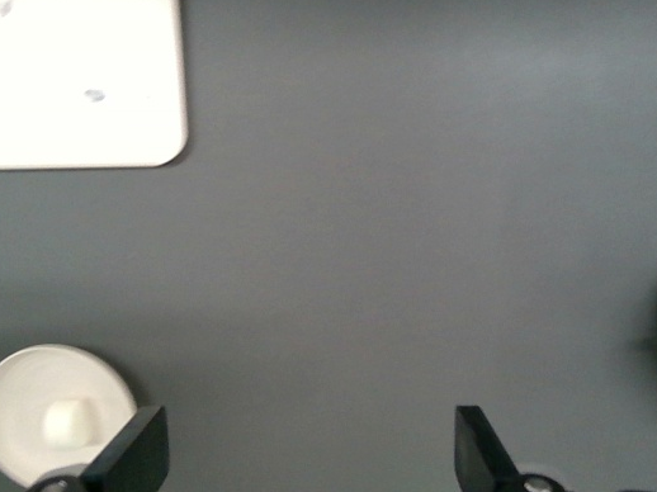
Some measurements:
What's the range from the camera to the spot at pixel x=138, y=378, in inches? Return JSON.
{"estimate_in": 24.0}
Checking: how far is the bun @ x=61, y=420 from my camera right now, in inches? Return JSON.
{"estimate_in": 23.4}
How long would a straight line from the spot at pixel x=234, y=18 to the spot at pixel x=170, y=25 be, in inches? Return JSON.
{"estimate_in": 2.7}
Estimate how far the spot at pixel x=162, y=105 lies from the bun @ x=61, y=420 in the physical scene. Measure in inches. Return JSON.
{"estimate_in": 15.6}
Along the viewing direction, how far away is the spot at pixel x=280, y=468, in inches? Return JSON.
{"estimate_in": 24.6}
